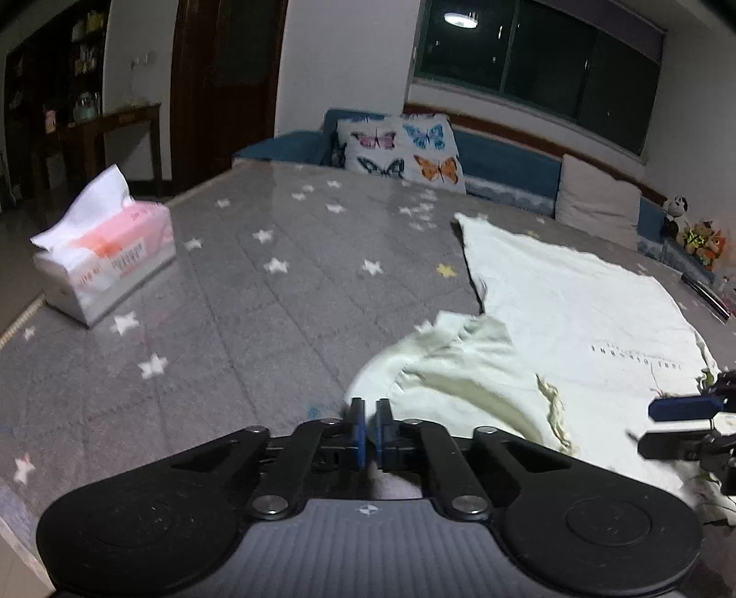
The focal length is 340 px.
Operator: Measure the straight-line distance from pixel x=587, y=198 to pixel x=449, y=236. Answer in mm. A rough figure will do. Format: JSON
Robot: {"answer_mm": 1685}
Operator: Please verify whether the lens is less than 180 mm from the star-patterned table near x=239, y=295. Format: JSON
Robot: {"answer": false}
